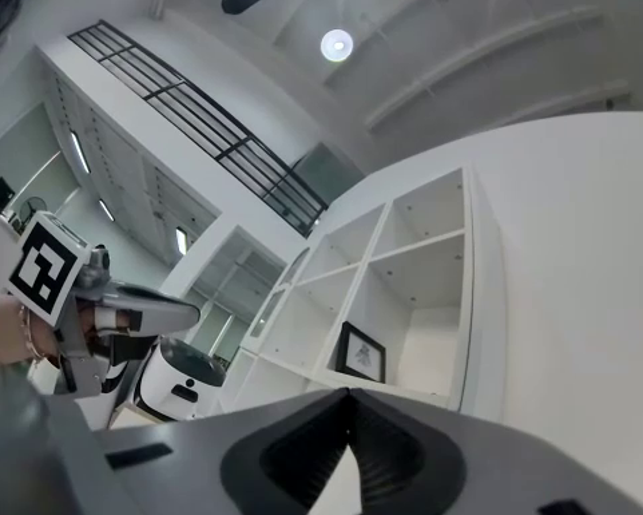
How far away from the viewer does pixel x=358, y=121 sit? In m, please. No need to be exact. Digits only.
3.61

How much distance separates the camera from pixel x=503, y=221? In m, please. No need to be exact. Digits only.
0.53

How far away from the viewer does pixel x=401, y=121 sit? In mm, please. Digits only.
3327

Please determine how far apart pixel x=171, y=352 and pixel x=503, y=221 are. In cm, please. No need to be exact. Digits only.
179

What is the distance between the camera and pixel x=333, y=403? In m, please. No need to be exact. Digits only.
0.08

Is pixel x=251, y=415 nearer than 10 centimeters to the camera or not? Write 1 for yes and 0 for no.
1

